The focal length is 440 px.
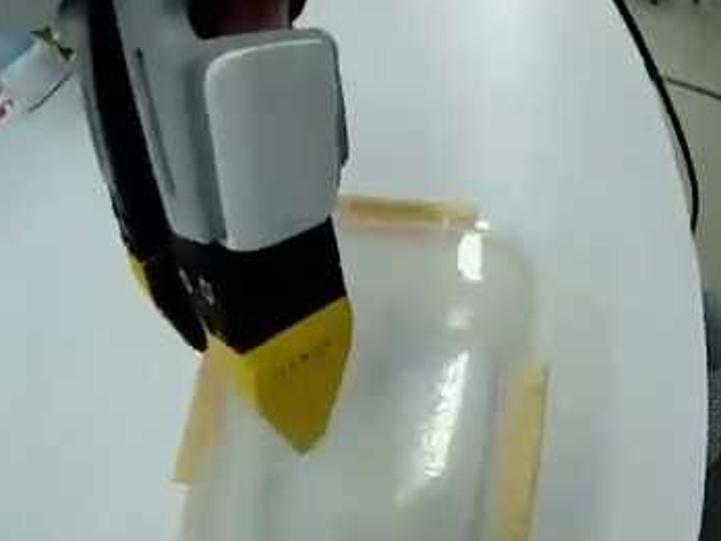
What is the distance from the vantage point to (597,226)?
0.767 ft

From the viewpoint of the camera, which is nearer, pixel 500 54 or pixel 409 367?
pixel 409 367

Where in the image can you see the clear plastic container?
[384, 492]

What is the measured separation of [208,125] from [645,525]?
0.226 meters

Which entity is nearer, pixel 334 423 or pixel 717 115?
pixel 334 423

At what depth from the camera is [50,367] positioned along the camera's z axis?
26.3 cm

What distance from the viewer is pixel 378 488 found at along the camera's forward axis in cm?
18.5

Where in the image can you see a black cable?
[626,13]

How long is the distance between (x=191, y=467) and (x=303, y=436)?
14.6 cm

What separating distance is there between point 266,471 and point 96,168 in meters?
0.342

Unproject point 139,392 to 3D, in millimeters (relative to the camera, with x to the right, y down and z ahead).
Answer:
(-136, 67, 235)

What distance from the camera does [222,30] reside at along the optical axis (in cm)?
5.7

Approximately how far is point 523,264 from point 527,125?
0.386ft

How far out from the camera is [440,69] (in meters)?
0.332

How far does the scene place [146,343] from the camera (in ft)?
0.827

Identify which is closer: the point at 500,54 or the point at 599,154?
the point at 599,154

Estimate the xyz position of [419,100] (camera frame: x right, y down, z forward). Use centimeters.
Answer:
(4.1, -13.0, 31.3)

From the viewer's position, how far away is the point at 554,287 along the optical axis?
0.720 ft

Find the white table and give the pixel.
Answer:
(11, 388)

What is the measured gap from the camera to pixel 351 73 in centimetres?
34.8
